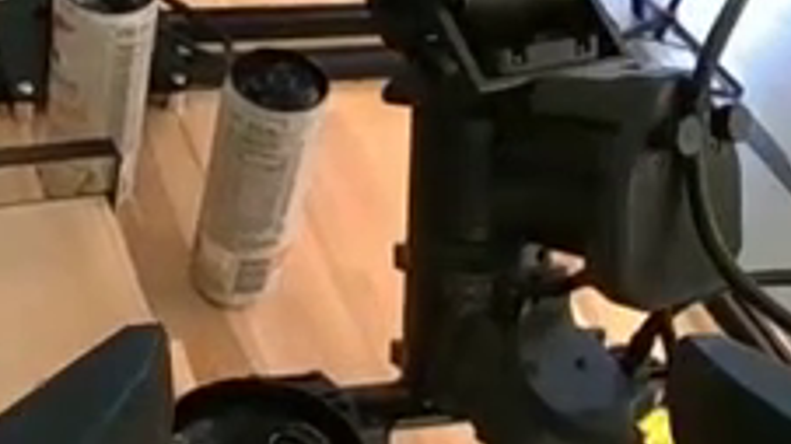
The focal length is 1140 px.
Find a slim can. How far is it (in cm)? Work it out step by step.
Location: (274, 78)
Edge pixels: (213, 167), (297, 190)
Size in pixels = √((297 − 213)² + (190 − 167)²) = 87 px
Real size ≈ 4.8 cm
Depth = focal length × real size ÷ size in pixels = 1140 × 4.8 ÷ 87 = 62.9 cm
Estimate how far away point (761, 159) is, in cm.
252.7
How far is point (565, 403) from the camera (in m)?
0.392
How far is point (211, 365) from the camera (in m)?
0.654
